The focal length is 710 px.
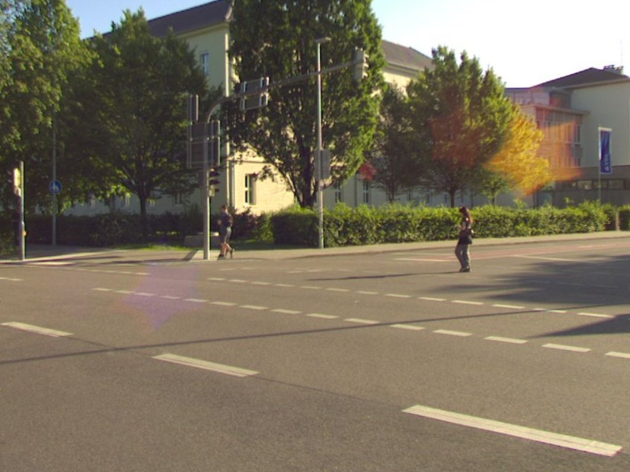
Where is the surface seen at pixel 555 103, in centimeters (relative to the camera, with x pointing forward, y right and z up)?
(7526, 2486, 1350)

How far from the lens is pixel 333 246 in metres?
30.6

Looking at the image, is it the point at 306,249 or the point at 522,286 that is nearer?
the point at 522,286

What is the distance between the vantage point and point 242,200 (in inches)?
1818

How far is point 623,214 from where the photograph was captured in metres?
52.1

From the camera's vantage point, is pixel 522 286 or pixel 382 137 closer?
pixel 522 286

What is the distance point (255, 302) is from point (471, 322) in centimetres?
383

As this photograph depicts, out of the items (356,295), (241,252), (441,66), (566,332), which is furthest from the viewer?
(441,66)

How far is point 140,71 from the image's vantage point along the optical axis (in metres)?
32.8

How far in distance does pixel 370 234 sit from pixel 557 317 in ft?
70.8

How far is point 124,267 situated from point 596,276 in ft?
46.0

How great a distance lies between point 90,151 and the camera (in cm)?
3075

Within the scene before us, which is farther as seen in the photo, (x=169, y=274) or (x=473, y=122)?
(x=473, y=122)

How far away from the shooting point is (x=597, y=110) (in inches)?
2846

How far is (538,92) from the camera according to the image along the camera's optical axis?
234 feet

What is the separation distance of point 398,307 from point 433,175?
109 feet

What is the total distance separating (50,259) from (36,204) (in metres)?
12.1

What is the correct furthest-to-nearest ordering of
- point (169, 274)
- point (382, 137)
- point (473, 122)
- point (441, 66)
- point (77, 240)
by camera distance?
point (441, 66), point (473, 122), point (382, 137), point (77, 240), point (169, 274)

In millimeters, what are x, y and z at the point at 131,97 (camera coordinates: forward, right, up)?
(32647, -8695, 6382)

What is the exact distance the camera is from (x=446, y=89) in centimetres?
4484

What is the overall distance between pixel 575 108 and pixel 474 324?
69707 mm

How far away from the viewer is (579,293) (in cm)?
1474

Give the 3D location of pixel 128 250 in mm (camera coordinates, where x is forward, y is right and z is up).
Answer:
(29347, -7868, -593)
